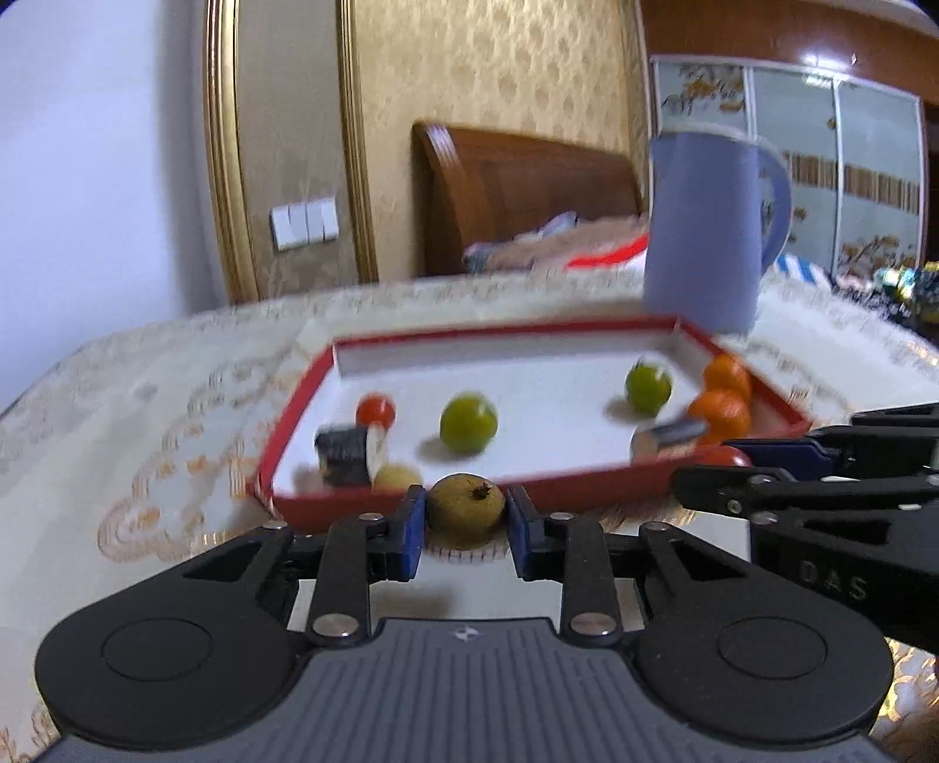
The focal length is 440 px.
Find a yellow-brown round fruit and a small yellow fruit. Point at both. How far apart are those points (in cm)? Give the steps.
Yellow-brown round fruit: pixel (467, 509), depth ≈ 13.6 cm
Small yellow fruit: pixel (397, 476), depth ≈ 21.4 cm
Offset in the image plane ≈ 3.5 cm
Depth offset = 21.4 - 13.6 = 7.8 cm
Total distance = sqrt(offset in the image plane^2 + depth offset^2) = sqrt(3.5^2 + 7.8^2) = 8.5 cm
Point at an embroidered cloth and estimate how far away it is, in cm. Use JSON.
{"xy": [147, 446], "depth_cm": 28.3}
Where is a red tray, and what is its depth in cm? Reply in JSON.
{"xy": [587, 477], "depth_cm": 19.8}
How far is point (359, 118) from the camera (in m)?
0.917
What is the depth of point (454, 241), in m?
1.213
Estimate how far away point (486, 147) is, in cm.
129.7
